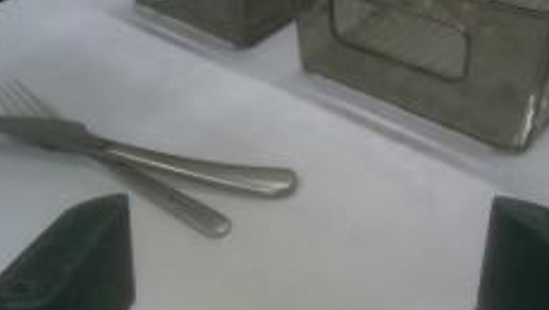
Prompt: Depth comparison between the spot at (352, 265) and the spot at (235, 191): which is farther? Use a full sentence.
Response: Of the spot at (352, 265) and the spot at (235, 191), the more remote from the camera is the spot at (235, 191).

Prompt: The spot at (120, 244) further away than the knife at (115, 151)?
Response: nope

Prompt: Which is nearest the camera out of the spot at (325, 34) and the spot at (213, 206)? Use a full sentence.
Response: Of the two, the spot at (325, 34) and the spot at (213, 206), the one nearest the camera is the spot at (213, 206).

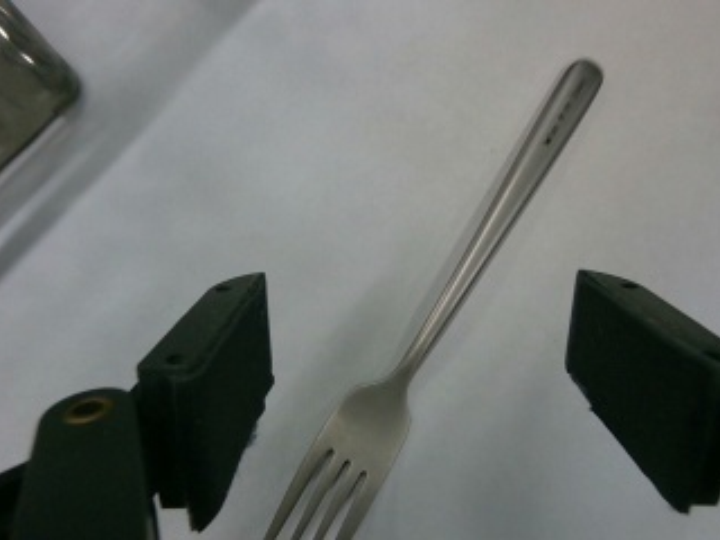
Prompt: Depth comparison between the spot at (356, 178) and the spot at (676, 327): which is farther? Use a full sentence.
Response: Of the spot at (356, 178) and the spot at (676, 327), the more remote from the camera is the spot at (356, 178).

Prompt: The fork at (469, 257) further away than the spot at (644, 457)?
Response: yep

